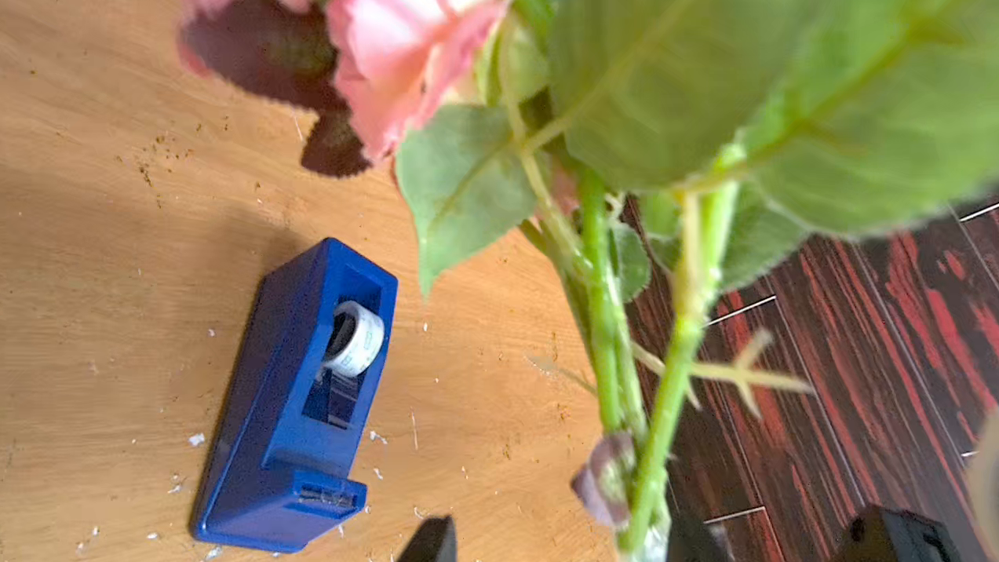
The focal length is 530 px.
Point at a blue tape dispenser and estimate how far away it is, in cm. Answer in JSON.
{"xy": [279, 494], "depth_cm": 24.6}
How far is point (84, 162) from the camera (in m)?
0.287
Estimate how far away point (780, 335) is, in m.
0.682
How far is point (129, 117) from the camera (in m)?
0.319
